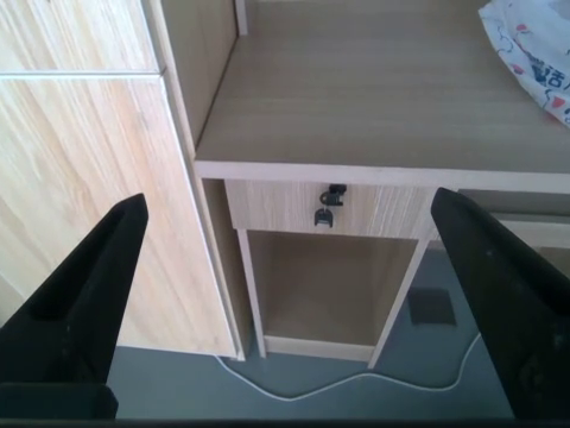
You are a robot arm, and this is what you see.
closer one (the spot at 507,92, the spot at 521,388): the spot at 521,388
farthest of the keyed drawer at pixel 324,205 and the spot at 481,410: the spot at 481,410
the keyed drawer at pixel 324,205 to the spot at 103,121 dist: 27.1 centimeters
